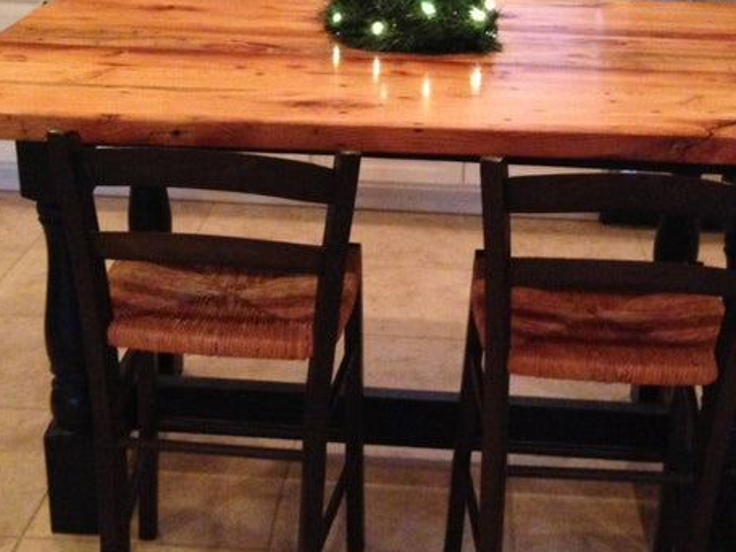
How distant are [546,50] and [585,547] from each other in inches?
37.1

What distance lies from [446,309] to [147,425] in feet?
4.07

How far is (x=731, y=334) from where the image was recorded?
1.63 m

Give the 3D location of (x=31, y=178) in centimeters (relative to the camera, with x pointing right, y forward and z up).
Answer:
(-54, 188, 16)

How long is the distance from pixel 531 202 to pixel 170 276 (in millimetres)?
641

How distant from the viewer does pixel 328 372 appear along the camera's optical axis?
168 cm

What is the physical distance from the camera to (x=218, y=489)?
236cm

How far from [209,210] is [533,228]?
1.06 m

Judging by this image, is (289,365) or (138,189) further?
(289,365)

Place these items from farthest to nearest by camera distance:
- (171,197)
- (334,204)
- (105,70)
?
(171,197)
(105,70)
(334,204)

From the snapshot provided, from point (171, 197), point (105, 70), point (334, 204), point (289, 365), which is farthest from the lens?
point (171, 197)

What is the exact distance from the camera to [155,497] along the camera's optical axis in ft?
7.16

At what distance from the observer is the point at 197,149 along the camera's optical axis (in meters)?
1.58

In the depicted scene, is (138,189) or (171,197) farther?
(171,197)

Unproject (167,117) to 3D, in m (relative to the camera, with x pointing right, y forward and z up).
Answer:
(-0.29, 1.65, 0.23)

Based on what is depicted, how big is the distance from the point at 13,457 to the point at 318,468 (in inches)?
38.6

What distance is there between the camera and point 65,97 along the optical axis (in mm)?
1723

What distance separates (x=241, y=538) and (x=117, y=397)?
57 centimetres

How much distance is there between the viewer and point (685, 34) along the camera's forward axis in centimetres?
221

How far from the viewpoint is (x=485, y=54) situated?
2023mm

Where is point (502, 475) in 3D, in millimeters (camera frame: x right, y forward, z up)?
(199, 1709, -294)

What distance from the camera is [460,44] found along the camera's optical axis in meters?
2.00

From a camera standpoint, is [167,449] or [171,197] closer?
[167,449]
